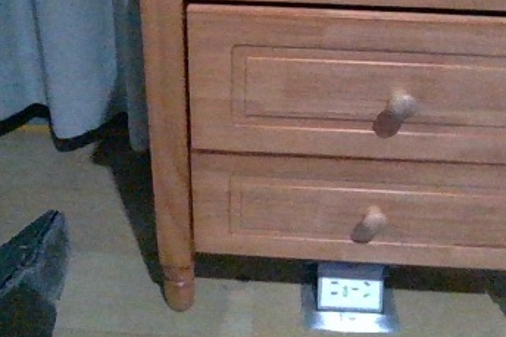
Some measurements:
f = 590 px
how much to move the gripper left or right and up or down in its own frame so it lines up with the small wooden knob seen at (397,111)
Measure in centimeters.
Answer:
11.6 centimeters to the right, then 17.0 centimeters down
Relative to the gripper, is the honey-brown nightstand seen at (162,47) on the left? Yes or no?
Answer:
yes
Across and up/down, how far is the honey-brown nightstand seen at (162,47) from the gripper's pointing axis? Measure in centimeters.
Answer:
7.5 centimeters to the left, then 11.8 centimeters down
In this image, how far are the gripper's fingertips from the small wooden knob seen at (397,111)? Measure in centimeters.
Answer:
40.0 centimeters
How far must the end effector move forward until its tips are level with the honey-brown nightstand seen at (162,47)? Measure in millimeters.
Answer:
352 millimeters
